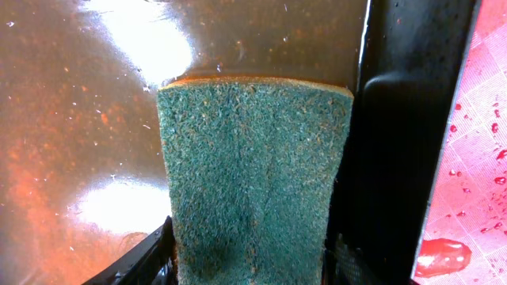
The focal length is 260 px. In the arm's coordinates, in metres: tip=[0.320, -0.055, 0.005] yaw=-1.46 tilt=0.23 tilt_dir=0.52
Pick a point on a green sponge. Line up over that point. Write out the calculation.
Green sponge: at (253, 158)
Going straight down, the gripper lands at: (252, 234)
Gap right in the image ≈ 0.001 m
Gap up in the image ≈ 0.032 m
Image right, in the arm's axes = (cos(yaw), sin(yaw)) = (cos(-1.46), sin(-1.46)) = (0.111, -0.994)
Image up, in the arm's axes = (-sin(yaw), cos(yaw)) = (0.994, 0.111)
Move = gap right * image right + gap up * image up = 0.001 * (0.111, -0.994) + 0.032 * (0.994, 0.111) = (0.032, 0.003) m
Target = tip + move = (0.320, -0.055) + (0.032, 0.003) = (0.352, -0.052) m
Distance to move = sqrt(0.032^2 + 0.003^2) = 0.032 m
Lined up to begin with (within 0.02 m)? 0.032 >= 0.02, so no
